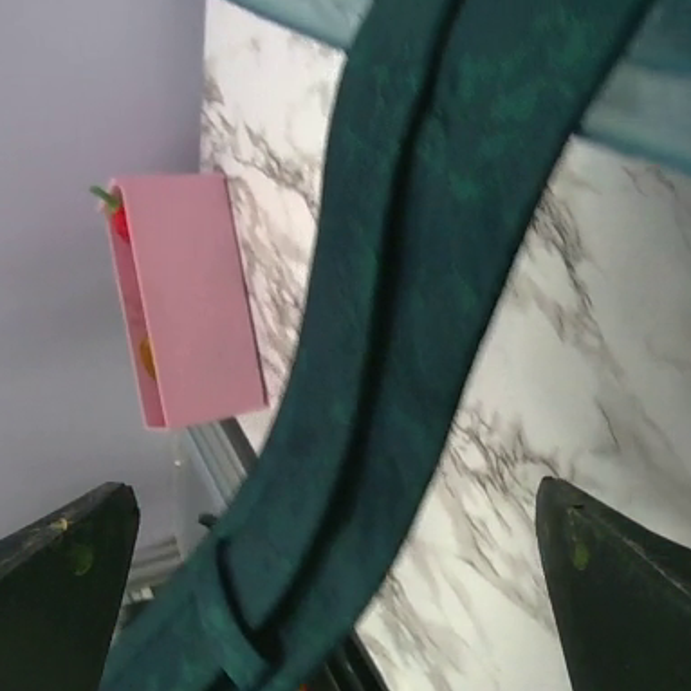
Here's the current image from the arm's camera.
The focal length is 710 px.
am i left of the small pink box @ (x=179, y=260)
No.
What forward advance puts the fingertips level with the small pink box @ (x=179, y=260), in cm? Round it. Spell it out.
Twenty-nine centimetres.
